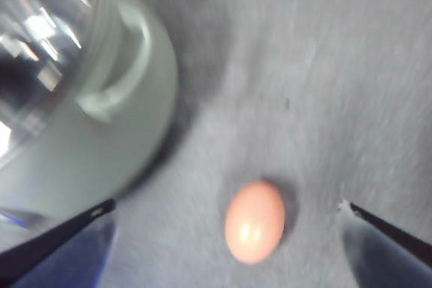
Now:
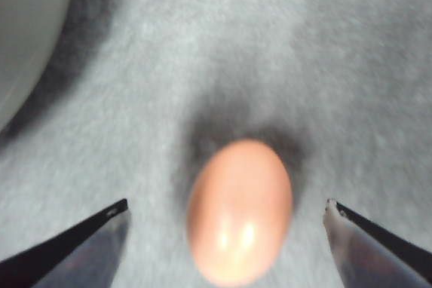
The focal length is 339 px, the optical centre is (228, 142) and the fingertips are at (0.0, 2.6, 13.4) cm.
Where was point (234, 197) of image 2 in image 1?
[251, 212]
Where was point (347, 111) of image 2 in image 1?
[321, 169]
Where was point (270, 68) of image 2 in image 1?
[276, 147]
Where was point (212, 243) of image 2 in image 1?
[238, 241]
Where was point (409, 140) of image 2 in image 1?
[359, 184]
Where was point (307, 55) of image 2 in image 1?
[297, 140]
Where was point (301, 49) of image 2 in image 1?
[293, 137]
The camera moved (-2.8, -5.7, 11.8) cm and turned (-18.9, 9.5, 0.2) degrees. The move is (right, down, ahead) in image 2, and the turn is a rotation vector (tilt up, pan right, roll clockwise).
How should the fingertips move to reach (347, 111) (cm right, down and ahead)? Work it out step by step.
Same point in image 1: (321, 169)
Lens distortion: small
With the camera's turn undone = (321, 169) rotated by (18.9, -9.5, -0.2) degrees = (264, 56)
Disparity in x = 264 - 347 = -83 px
Pixels from centre = 264 - 228 = 36 px
Depth = (focal length * move right - pixels from centre * move ahead) / disparity = (339 * (-2.8) - 36 * 11.8) / (-83) = (-949.2 - 424.8) / (-83) = -1374 / (-83) = 16.6 cm
Right of the camera = (x - centre x) * depth / focal length = (347 - 228) * 16.6 / 339 = 5.8 cm
Down from the camera = (y - centre y) * depth / focal length = (111 - 142) * 16.6 / 339 = -1.5 cm
From the fingertips = (right, down, depth) - fingertips = (5.8, -1.5, 16.6) - (0.0, 2.6, 13.4) = (5.8, -4.1, 3.2) cm
Between the fingers? no
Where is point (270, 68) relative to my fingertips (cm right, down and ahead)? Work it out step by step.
Same point in image 1: (276, 147)
Lens distortion: small
With the camera's turn undone = (276, 147) rotated by (18.9, -9.5, -0.2) degrees = (220, 32)
Disparity in x = 220 - 270 = -50 px
Pixels from centre = 220 - 228 = -8 px
Depth = (focal length * move right - pixels from centre * move ahead) / disparity = (339 * (-2.8) - (-8) * 11.8) / (-50) = (-949.2 - (-94.4)) / (-50) = -854.8 / (-50) = 17.1 cm
Right of the camera = (x - centre x) * depth / focal length = (270 - 228) * 17.1 / 339 = 2.1 cm
Down from the camera = (y - centre y) * depth / focal length = (68 - 142) * 17.1 / 339 = -3.7 cm
From the fingertips = (right, down, depth) - fingertips = (2.1, -3.7, 17.1) - (0.0, 2.6, 13.4) = (2.1, -6.3, 3.7) cm
Between the fingers? no
